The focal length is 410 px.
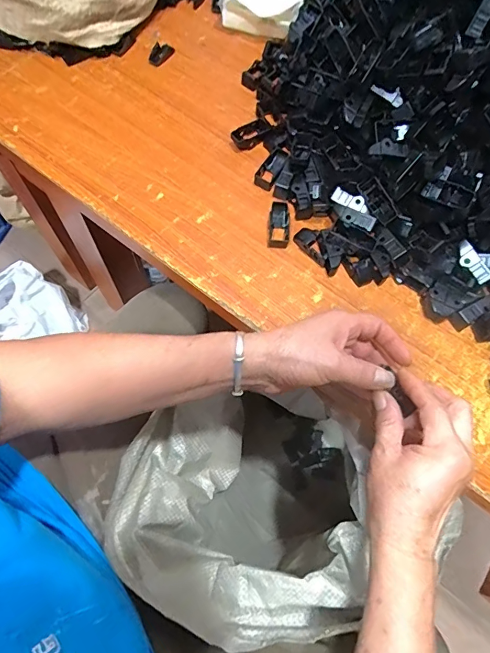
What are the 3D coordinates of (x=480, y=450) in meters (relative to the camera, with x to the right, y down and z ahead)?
(0.226, 0.119, 0.398)

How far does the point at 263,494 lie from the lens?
32.44 inches

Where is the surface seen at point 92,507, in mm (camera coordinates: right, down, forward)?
(-158, 188, 430)

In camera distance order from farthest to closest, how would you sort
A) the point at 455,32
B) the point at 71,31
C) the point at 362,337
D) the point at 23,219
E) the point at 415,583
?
the point at 23,219
the point at 71,31
the point at 455,32
the point at 362,337
the point at 415,583

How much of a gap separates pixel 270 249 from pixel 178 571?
0.37m

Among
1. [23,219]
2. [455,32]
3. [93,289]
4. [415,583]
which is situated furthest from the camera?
[93,289]

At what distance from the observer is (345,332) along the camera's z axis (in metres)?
0.36

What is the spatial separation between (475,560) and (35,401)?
100.6 centimetres

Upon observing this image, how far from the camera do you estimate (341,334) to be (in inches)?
13.96

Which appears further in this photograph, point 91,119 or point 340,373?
point 91,119

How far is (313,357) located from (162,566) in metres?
0.30

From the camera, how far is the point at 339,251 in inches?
17.50

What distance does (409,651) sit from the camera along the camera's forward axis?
0.27 metres

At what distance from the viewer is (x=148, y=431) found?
0.48 meters

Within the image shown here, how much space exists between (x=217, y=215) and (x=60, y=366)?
9.78 inches

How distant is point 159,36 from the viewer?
575 millimetres

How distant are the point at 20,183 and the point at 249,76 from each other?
535mm

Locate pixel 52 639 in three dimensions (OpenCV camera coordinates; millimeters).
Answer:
(-123, 201, 266)

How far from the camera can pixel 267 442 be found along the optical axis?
0.95 meters

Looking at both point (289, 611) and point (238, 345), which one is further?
point (289, 611)

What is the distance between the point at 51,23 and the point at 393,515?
25.26 inches

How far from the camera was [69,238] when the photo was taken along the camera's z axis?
896 mm

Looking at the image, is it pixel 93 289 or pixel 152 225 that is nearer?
pixel 152 225
